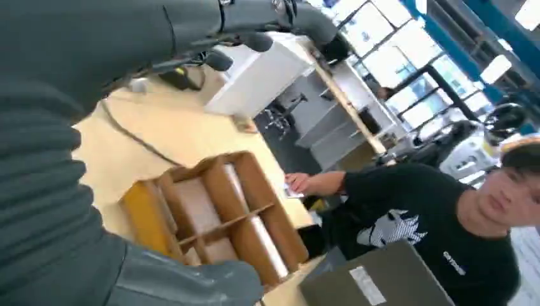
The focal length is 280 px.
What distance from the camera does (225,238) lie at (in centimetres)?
40.3

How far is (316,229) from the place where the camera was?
2.289 feet

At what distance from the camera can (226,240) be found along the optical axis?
0.404m

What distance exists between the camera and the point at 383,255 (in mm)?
441

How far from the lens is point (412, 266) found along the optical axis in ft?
1.350
